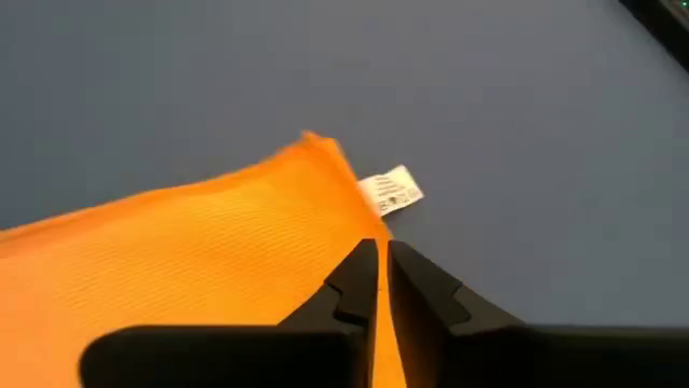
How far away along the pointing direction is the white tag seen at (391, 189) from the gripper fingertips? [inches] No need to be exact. Roughly 3 in.
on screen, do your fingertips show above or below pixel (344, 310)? Above.
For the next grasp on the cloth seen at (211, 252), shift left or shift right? Left.
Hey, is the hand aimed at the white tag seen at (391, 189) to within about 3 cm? Yes.
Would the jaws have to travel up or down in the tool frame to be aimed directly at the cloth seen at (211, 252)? Down.
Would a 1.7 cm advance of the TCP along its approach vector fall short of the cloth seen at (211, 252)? Yes.
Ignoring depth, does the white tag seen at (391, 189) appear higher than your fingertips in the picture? Yes.
